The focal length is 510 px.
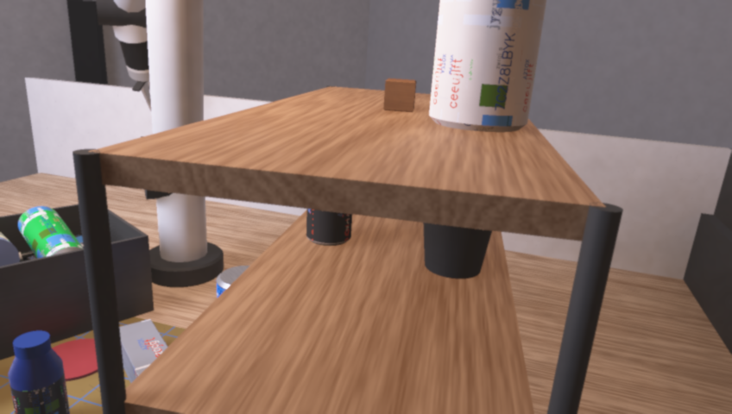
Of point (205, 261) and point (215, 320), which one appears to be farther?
point (205, 261)

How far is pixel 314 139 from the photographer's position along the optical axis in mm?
347

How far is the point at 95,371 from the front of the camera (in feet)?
2.027

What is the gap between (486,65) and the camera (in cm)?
40.3

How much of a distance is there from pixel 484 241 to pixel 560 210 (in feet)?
0.926

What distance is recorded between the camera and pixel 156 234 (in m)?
1.054

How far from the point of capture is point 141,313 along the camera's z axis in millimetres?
751

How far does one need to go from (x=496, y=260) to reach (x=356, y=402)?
0.957 feet

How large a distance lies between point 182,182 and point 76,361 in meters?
0.491

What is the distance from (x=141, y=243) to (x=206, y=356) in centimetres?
41.0

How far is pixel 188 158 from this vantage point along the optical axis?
0.895 feet

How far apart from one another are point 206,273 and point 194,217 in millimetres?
96

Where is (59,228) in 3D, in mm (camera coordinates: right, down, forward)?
(-427, 30, 714)

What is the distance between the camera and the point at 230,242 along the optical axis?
1.034 meters

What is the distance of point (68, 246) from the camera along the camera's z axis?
0.679 metres

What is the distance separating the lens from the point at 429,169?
28.1 centimetres

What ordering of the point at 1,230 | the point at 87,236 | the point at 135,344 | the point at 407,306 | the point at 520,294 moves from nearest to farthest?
1. the point at 87,236
2. the point at 407,306
3. the point at 135,344
4. the point at 1,230
5. the point at 520,294

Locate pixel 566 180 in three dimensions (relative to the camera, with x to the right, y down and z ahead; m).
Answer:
(0.108, -0.014, 0.276)

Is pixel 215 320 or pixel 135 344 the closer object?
pixel 215 320

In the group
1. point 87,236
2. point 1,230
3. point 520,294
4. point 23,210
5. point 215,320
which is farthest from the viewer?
point 23,210

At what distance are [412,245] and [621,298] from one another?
50.7 cm

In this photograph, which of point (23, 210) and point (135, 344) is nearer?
point (135, 344)

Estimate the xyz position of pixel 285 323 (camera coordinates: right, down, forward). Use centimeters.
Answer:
(-6.6, 9.6, 42.0)
